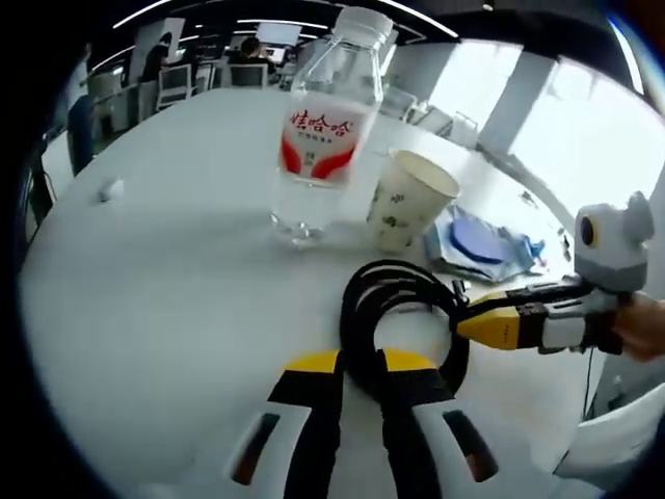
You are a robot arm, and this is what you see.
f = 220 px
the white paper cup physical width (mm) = 55
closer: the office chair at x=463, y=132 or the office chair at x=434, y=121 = office chair at x=434, y=121
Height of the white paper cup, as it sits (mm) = 82
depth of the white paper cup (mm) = 151
